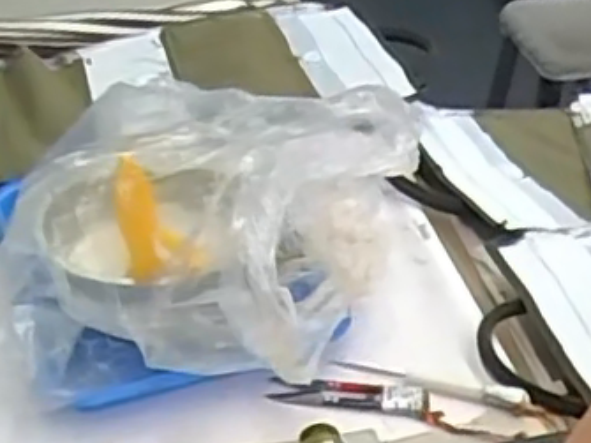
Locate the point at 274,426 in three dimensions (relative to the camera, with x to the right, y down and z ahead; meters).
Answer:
(-0.014, 0.132, 0.653)

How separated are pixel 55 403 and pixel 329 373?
0.184 meters

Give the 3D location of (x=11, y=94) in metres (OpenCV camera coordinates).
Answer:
(-0.292, -0.131, 1.025)

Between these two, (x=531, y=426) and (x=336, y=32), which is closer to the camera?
(x=531, y=426)

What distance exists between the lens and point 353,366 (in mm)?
693

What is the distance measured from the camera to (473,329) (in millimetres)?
728

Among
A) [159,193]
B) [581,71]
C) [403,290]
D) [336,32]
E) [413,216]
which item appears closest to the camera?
[159,193]

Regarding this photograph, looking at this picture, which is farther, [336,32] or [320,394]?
[336,32]

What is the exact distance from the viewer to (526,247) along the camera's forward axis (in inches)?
31.02

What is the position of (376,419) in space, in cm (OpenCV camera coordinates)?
(5.2, 12.7, 65.5)

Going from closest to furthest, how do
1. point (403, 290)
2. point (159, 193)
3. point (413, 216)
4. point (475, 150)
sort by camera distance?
point (159, 193) → point (403, 290) → point (413, 216) → point (475, 150)

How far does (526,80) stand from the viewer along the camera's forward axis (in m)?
1.900

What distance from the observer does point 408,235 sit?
0.827 m

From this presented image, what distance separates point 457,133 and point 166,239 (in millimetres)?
436

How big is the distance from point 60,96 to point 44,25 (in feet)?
0.524

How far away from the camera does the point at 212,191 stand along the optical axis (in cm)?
58.9

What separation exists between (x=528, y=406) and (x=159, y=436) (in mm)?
237

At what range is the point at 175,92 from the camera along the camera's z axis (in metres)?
0.773

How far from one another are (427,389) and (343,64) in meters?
0.441

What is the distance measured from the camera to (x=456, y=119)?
3.270 feet

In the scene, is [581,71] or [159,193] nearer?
[159,193]

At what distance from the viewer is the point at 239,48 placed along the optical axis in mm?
1064

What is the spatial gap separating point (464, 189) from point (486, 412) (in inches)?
10.99
